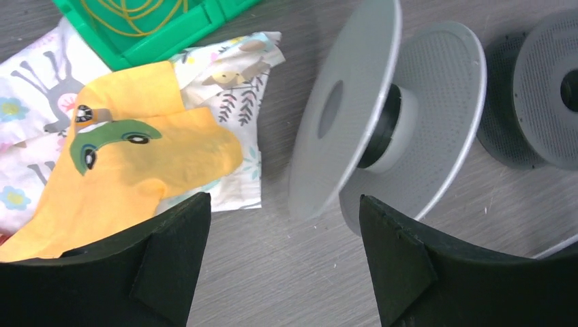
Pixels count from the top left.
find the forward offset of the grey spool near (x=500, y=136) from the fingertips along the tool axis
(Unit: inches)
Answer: ~8.5 in
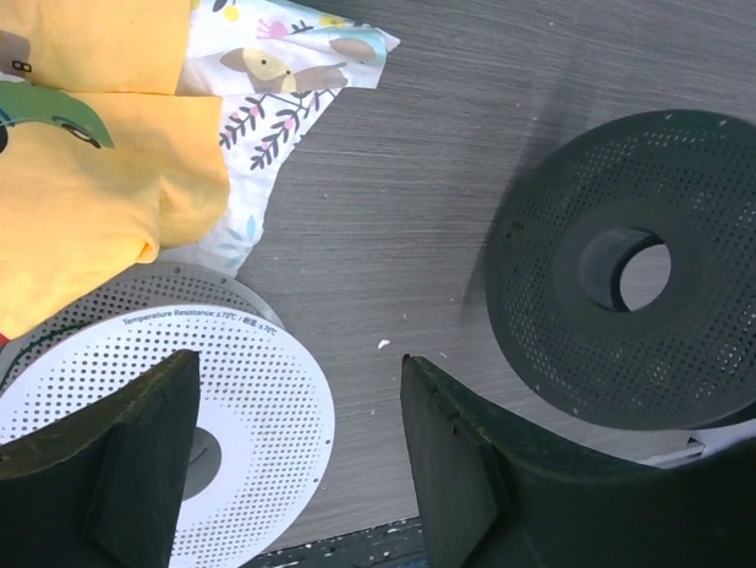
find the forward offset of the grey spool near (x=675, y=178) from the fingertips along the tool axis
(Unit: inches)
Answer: ~6.3 in
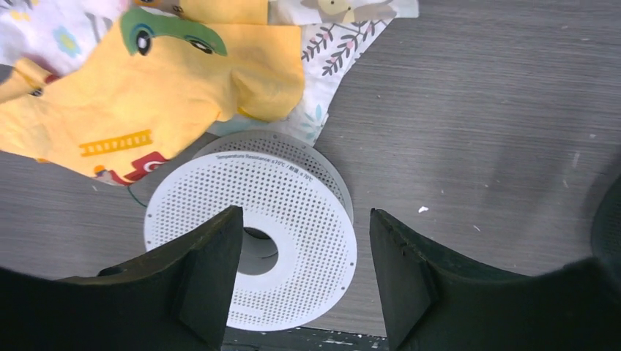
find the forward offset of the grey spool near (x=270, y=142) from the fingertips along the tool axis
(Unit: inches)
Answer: ~5.9 in
